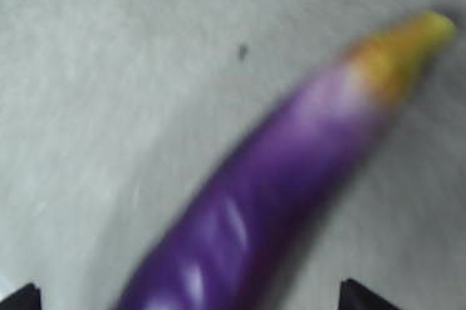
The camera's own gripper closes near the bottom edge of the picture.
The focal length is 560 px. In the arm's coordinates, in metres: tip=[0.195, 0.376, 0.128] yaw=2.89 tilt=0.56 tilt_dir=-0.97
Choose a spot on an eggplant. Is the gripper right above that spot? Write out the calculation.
Eggplant: at (249, 242)
Going straight down, the gripper lands at: (297, 244)
Gap right in the picture: about -0.015 m
Gap up in the picture: about 0.001 m
Picture right, in the arm's axes = (cos(yaw), sin(yaw)) = (cos(2.89), sin(2.89)) = (-0.969, 0.249)
Picture up, in the arm's axes = (-sin(yaw), cos(yaw)) = (-0.249, -0.969)
Move = gap right * picture right + gap up * picture up = -0.015 * (-0.969, 0.249) + 0.001 * (-0.249, -0.969) = (0.014, -0.005) m
Target = tip + move = (0.195, 0.376) + (0.014, -0.005) = (0.209, 0.371) m
Distance to move = sqrt(0.014^2 + (-0.005)^2) = 0.015 m
Lined up (within 0.02 m)? 0.015 < 0.02, so yes
